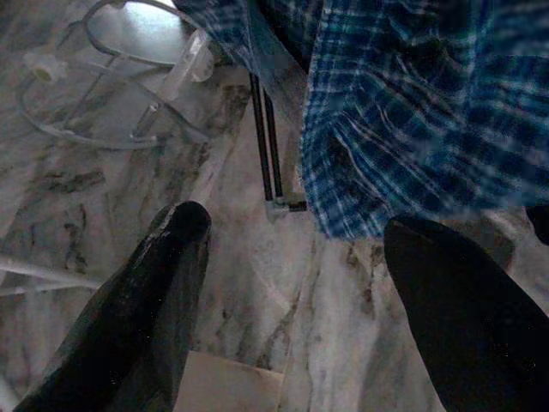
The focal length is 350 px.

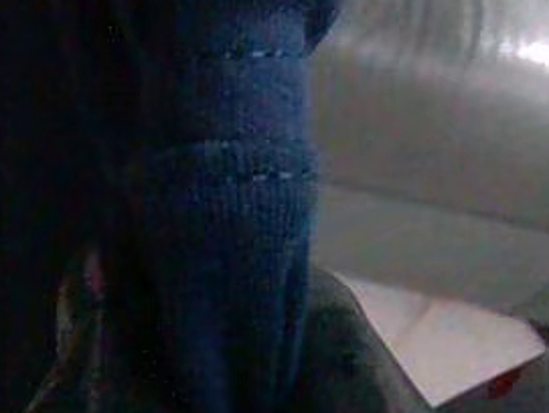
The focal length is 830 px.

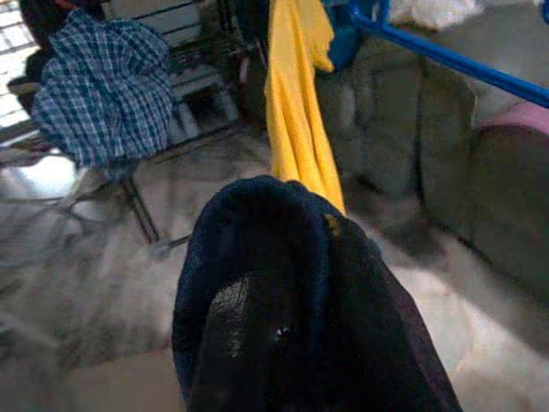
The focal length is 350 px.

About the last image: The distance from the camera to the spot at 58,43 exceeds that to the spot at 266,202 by 442 mm.
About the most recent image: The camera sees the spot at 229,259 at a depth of 81 mm.
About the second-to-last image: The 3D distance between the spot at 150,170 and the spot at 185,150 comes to 3 mm.
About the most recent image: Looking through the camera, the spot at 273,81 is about 591 mm away.
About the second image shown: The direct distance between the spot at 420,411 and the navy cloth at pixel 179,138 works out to 28 mm.
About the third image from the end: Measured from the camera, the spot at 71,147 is 1018 mm away.
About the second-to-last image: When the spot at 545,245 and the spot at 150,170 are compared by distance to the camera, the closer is the spot at 150,170.
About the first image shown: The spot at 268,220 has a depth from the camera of 829 mm.
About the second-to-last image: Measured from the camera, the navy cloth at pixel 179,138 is 65 mm away.
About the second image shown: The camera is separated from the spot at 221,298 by 63 mm.
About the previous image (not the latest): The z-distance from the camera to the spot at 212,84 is 66 mm.
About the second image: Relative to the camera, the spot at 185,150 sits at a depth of 64 mm.
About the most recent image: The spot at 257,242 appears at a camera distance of 78 mm.
